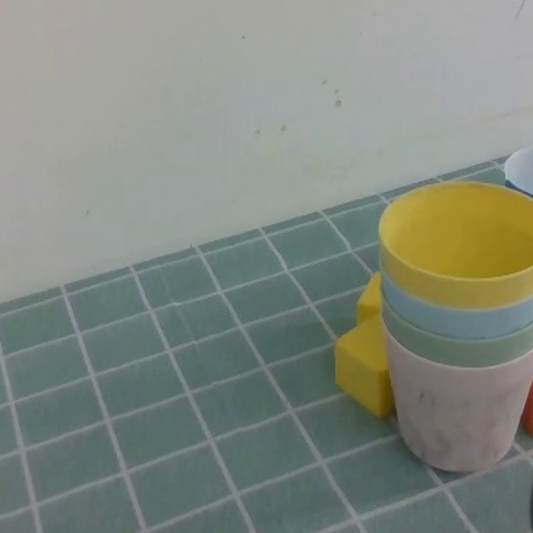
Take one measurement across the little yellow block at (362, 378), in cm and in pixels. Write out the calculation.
Real size ≈ 4.7 cm
Edge pixels: (356, 328), (367, 409)
Size in pixels = √((367 - 356)² + (409 - 328)²) = 82 px
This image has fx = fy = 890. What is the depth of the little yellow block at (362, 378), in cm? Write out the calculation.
Depth = focal length × real size / size in pixels = 890 × 4.7 / 82 = 51.0 cm
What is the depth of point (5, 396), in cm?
55.0
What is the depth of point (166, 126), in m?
0.61
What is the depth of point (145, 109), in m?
0.60
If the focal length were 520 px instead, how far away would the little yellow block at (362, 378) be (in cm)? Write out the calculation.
Depth = focal length × real size / size in pixels = 520 × 4.7 / 82 = 29.8 cm
